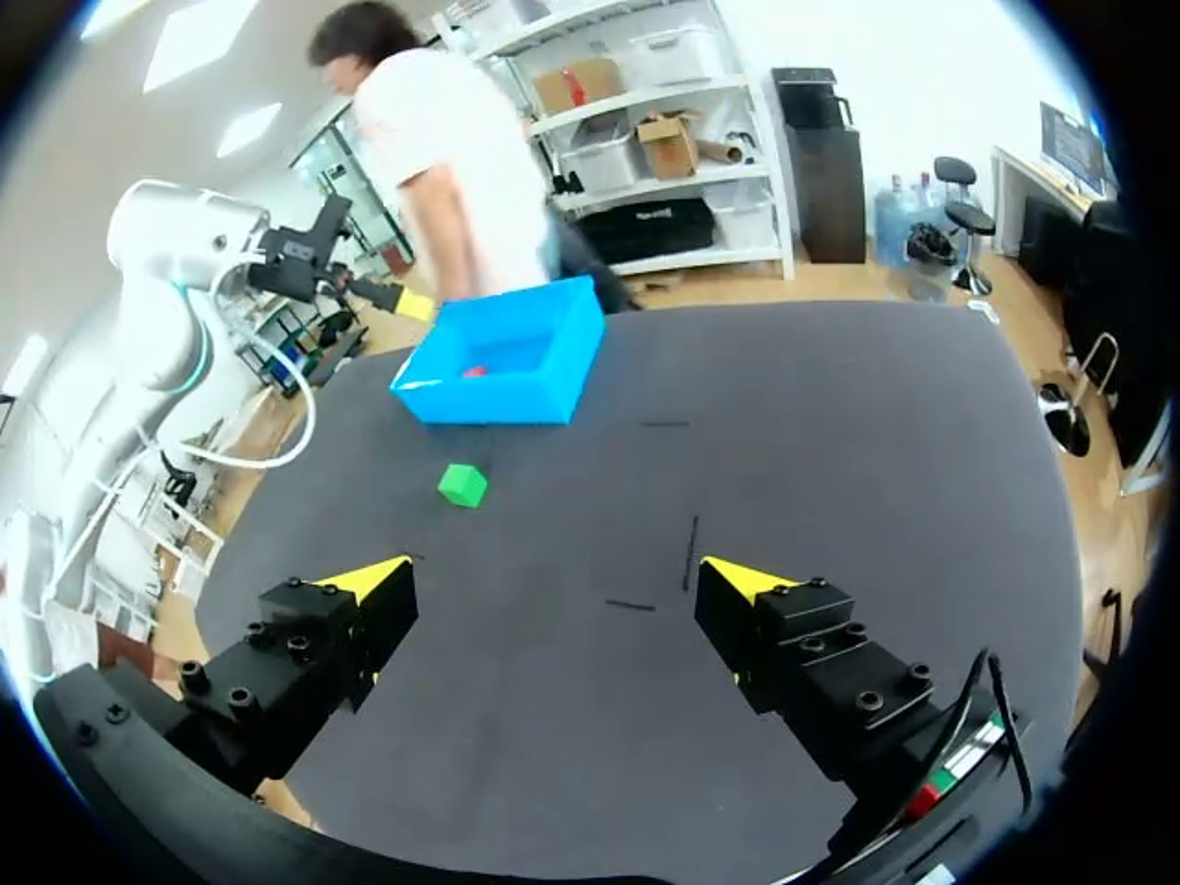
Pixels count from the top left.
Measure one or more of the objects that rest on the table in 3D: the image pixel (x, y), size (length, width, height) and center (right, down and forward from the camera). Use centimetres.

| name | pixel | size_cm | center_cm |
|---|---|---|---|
| green cube | [461, 485] | [3.3, 3.3, 2.7] | [-11.9, 4.6, 36.1] |

